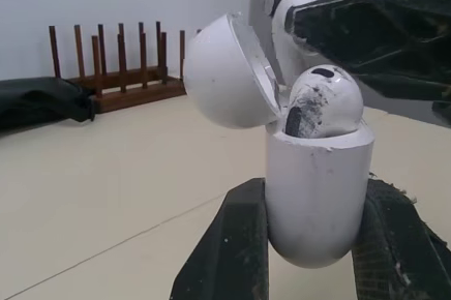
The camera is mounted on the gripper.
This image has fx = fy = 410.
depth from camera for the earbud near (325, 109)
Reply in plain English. Measured from the camera, the earbud near (325, 109) is 71 millimetres away.
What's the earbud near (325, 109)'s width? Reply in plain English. The width across the earbud near (325, 109) works out to 13 millimetres.
